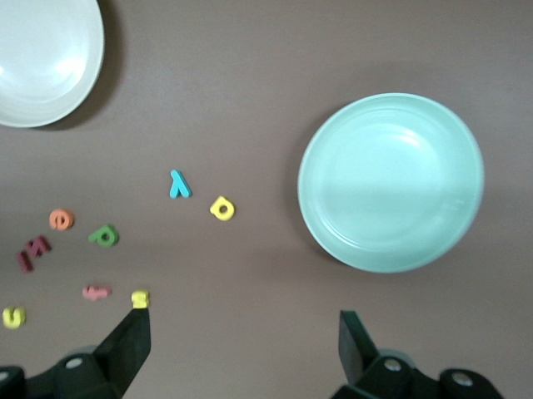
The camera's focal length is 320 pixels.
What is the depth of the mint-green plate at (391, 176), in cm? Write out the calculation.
Real size: about 20.1 cm
Edge pixels: (298, 182), (483, 182)
Size in pixels = 483 - 298 = 185 px
Depth = focal length * real size / size in pixels = 320 * 20.1 / 185 = 34.8 cm
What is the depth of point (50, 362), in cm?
45.2
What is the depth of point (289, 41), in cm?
35.5
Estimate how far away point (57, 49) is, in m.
0.363
